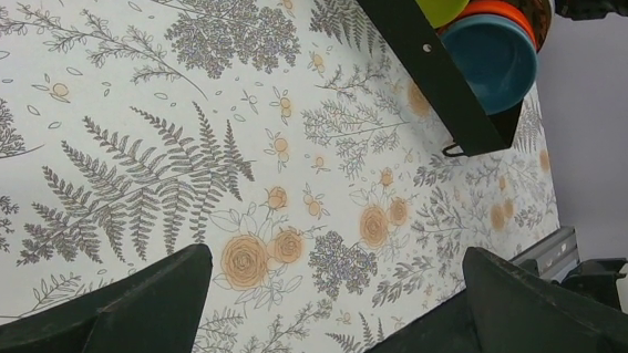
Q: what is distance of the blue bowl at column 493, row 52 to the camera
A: 45.1 cm
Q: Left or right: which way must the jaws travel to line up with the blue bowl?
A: Right
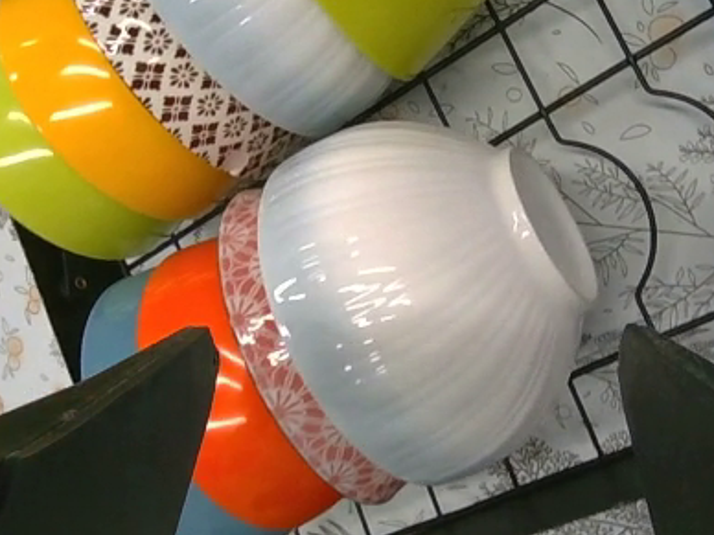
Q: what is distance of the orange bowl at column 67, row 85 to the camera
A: 23.0 cm
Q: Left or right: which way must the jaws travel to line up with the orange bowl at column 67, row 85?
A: Left
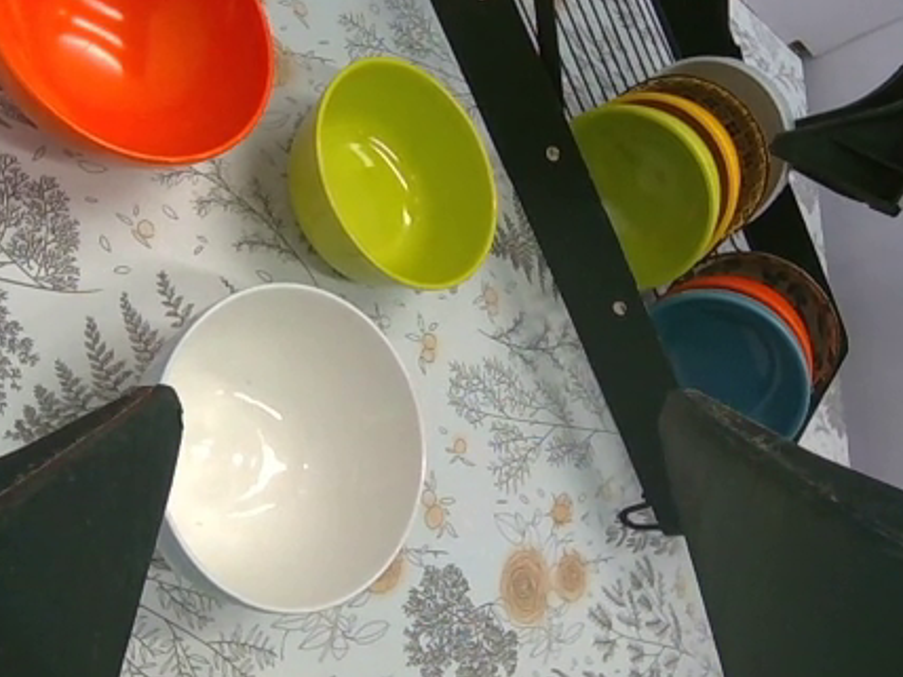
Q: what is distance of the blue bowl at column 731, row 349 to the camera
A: 51.1 cm
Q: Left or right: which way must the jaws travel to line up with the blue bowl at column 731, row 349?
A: Right
